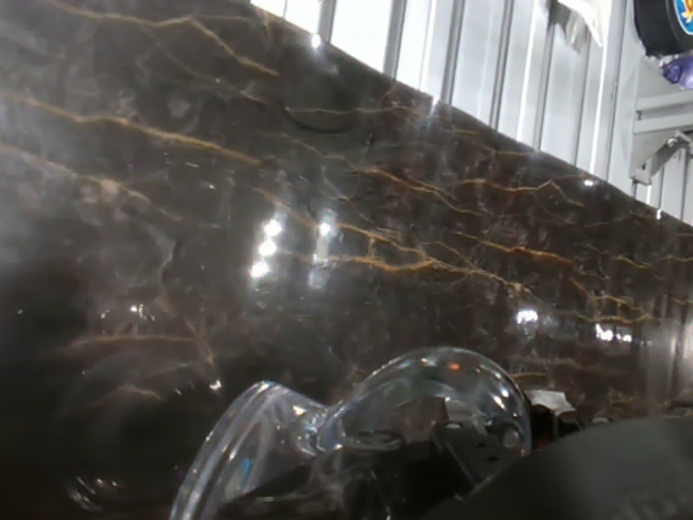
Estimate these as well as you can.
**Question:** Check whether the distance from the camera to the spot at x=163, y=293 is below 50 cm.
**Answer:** yep

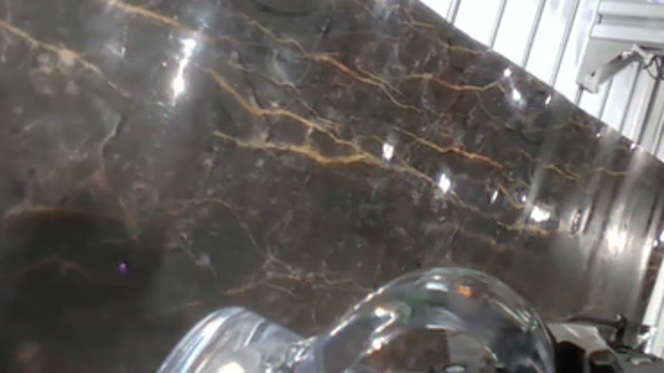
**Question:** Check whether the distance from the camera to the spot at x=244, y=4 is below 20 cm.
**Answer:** nope

